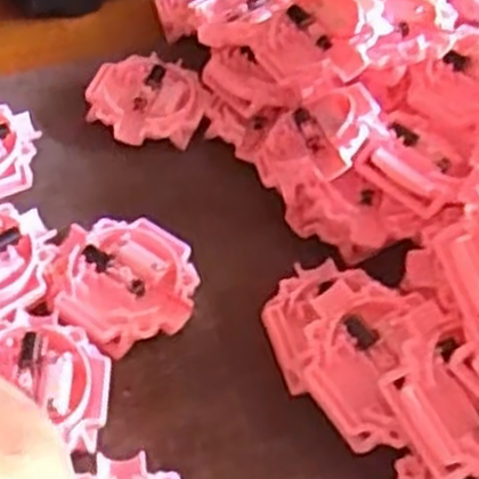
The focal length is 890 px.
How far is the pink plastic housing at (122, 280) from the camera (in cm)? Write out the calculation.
Endpoints: (47, 282), (200, 282)
Actual span ≈ 5.7 cm
Span in the image = 200 - 47 = 153 px
Distance from the camera = focal length * actual span / span in the image = 890 * 5.7 / 153 = 33.2 cm
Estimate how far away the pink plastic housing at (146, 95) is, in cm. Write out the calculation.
Endpoints: (85, 100), (207, 100)
Actual span ≈ 5.6 cm
Span in the image = 207 - 85 = 122 px
Distance from the camera = focal length * actual span / span in the image = 890 * 5.6 / 122 = 40.9 cm
